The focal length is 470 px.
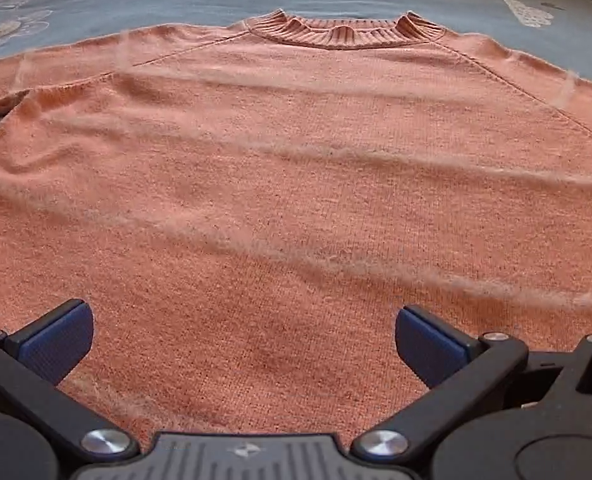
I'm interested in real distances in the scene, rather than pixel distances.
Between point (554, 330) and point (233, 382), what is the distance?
0.134 meters

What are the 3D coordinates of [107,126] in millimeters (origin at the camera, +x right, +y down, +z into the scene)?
(-130, -79, 303)

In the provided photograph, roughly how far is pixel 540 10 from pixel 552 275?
553 millimetres

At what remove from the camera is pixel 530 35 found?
467 millimetres

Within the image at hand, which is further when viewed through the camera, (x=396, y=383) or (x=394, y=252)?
(x=394, y=252)

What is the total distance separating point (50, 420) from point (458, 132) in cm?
28.4

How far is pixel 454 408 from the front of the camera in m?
0.067

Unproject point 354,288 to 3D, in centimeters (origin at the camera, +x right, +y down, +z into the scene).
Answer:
(2.5, 2.0, 19.8)

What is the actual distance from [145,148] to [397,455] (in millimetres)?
262

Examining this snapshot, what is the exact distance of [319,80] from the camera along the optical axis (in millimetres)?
351

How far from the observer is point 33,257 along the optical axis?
8.22 inches

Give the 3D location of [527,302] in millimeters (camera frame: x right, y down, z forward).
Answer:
(102, 29, 188)

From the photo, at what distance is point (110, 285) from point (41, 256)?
4.9 cm

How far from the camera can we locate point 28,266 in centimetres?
20.4

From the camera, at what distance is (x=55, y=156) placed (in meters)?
0.278

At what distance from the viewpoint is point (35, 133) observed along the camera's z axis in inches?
11.76

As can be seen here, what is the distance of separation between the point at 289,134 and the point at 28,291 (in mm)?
180

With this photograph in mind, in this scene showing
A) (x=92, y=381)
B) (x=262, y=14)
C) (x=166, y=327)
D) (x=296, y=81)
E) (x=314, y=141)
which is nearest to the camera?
(x=92, y=381)

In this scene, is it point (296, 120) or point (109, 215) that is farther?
point (296, 120)

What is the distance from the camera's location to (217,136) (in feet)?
0.946

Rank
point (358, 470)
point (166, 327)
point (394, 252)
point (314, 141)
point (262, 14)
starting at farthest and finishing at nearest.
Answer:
1. point (262, 14)
2. point (314, 141)
3. point (394, 252)
4. point (166, 327)
5. point (358, 470)

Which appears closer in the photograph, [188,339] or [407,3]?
[188,339]

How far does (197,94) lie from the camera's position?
340mm
